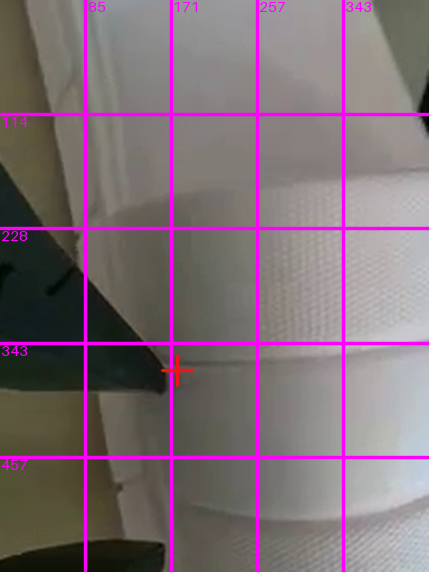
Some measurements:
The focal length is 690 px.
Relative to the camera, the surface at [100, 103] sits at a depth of 6.6 inches.
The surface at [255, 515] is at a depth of 4.7 inches.
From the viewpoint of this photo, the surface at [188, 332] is 5.0 inches away.
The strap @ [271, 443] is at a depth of 4.6 inches.
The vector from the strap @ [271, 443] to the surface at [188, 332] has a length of 1.0 inches.
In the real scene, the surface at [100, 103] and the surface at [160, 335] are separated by 2.5 inches, point to point.
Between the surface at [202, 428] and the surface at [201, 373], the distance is 0.4 inches.
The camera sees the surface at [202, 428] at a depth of 5.0 inches.
